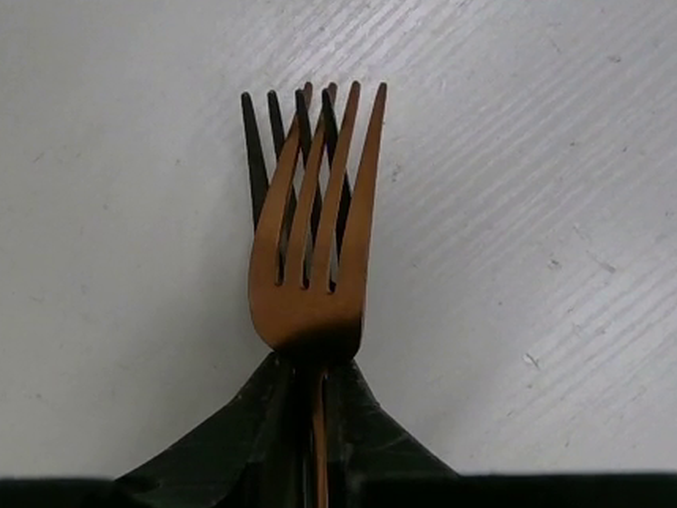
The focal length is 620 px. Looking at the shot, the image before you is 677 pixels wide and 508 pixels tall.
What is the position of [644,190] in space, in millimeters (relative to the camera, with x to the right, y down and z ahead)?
(74, -15, 150)

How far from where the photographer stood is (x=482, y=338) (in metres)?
0.154

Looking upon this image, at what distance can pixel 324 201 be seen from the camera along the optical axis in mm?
139

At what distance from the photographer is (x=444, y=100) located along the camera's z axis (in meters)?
0.147

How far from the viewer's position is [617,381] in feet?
0.513

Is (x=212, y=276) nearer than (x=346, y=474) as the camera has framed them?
No

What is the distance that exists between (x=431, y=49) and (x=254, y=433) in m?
0.097

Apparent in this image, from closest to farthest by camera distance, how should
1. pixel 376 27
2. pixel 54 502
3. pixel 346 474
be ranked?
pixel 54 502
pixel 346 474
pixel 376 27

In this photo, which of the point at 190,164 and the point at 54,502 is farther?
the point at 190,164

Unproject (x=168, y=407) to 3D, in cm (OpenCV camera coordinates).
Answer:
(-4.4, 4.0, 15.6)

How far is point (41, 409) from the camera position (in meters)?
0.155

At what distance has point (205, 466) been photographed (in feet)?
0.257

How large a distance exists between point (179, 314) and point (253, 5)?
0.244 feet

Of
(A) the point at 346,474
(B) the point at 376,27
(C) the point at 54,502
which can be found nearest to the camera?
(C) the point at 54,502

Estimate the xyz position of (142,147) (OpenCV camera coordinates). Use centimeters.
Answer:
(-4.6, -2.5, 14.7)

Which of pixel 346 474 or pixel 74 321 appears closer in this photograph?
pixel 346 474

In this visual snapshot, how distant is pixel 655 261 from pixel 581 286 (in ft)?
0.063

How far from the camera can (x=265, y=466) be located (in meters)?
0.079

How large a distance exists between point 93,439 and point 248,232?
0.223ft

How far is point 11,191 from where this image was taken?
14.8 centimetres

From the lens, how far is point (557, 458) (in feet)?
0.522

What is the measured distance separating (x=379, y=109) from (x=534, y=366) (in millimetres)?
75

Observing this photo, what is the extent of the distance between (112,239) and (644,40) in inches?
5.26
